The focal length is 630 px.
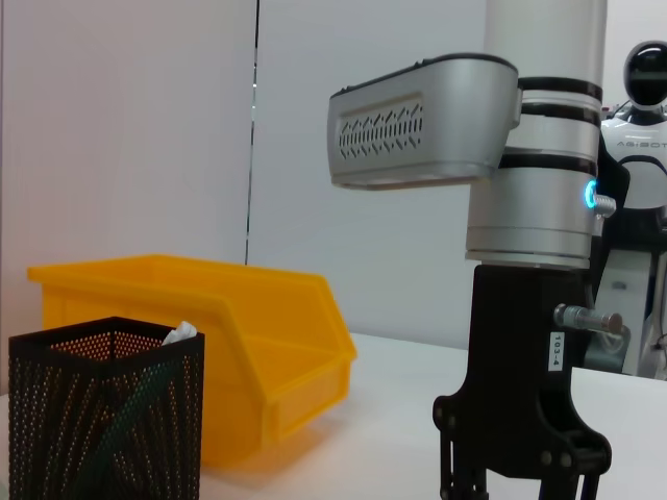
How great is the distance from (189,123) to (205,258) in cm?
17.4

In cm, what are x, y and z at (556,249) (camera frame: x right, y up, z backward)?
(9.0, 0.1, -25.1)

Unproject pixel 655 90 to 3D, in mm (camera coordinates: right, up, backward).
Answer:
(1049, 521, -2047)

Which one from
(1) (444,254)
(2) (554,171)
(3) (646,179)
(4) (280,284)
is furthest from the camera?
(3) (646,179)

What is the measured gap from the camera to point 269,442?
0.41 m

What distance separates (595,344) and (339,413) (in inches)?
29.26

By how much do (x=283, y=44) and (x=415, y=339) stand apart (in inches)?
17.20

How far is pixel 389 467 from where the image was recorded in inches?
17.86

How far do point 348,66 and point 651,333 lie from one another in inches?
77.06

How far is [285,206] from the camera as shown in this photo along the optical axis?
2.915ft

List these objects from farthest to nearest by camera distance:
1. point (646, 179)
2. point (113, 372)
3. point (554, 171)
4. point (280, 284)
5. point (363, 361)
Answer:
1. point (646, 179)
2. point (363, 361)
3. point (280, 284)
4. point (113, 372)
5. point (554, 171)

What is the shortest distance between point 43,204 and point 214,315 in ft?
0.89

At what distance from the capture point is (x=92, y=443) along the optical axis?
0.30 metres

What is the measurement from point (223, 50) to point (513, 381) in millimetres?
668

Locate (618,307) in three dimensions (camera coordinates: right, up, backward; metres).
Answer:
(1.076, -0.203, -2.361)

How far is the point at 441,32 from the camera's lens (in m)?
0.80

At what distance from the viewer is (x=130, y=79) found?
2.198 feet

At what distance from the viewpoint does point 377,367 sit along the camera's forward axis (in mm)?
702

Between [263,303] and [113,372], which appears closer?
[113,372]

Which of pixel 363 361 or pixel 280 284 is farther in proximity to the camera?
pixel 363 361

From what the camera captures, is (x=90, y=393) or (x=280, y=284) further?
(x=280, y=284)

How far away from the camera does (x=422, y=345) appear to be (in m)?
0.80

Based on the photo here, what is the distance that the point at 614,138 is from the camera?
87.20 inches
